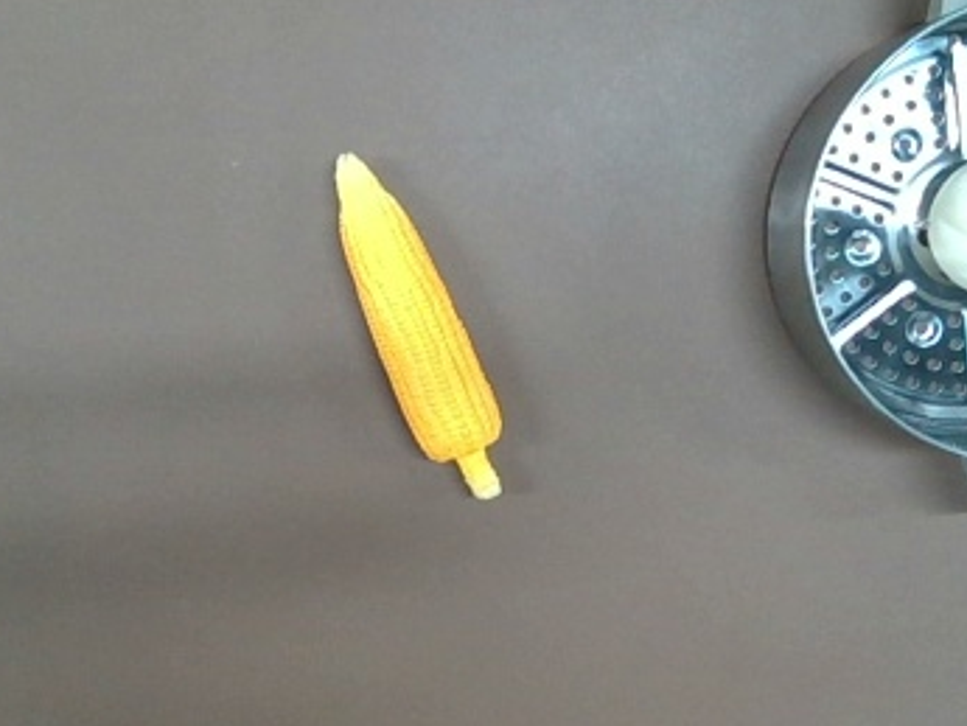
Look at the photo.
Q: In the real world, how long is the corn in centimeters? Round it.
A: Measured end to end, the corn is approximately 21 centimetres.
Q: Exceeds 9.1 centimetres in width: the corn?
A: Nope
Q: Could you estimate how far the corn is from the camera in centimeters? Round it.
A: The corn appears at a camera distance of 60 centimetres.
